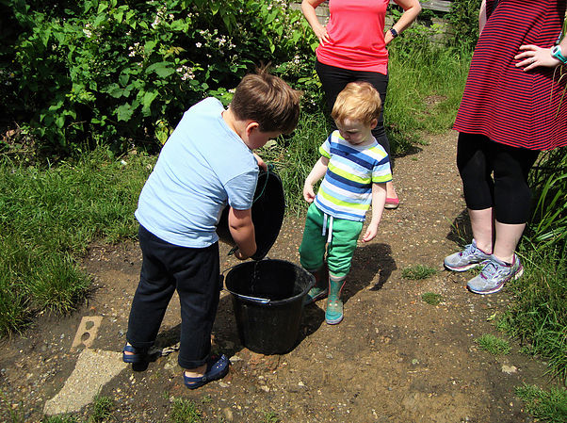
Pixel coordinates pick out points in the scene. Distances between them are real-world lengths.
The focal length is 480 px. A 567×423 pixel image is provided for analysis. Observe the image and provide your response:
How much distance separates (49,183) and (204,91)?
159 cm

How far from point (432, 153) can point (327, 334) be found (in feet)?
10.1

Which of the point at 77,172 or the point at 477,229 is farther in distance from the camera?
the point at 77,172

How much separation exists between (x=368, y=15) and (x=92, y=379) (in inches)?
125

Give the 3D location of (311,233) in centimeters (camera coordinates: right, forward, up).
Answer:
(17, 286, -13)

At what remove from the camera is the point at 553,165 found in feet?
10.9

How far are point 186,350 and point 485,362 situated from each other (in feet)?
5.50

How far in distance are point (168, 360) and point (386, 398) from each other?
122cm

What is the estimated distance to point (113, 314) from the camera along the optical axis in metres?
3.06

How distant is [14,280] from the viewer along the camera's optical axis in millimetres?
3088

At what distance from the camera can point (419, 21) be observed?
24.1 ft

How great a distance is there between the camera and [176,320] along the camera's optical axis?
3.00 m

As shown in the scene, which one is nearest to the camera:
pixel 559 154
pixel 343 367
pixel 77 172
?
pixel 343 367

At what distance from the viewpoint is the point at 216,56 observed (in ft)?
15.0

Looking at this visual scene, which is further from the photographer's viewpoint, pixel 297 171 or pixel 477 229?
pixel 297 171

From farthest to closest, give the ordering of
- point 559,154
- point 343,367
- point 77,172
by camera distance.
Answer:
point 77,172 > point 559,154 > point 343,367

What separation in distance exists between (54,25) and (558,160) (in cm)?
420

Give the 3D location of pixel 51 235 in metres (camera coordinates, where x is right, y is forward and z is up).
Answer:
(-1.69, 3.50, -0.17)

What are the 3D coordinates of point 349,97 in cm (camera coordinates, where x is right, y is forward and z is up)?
(35, 251, 60)

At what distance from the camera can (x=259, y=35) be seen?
15.9ft

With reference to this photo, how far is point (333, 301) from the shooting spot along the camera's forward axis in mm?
2963

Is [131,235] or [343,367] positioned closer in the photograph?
[343,367]

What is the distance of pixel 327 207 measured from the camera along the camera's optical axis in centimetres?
273
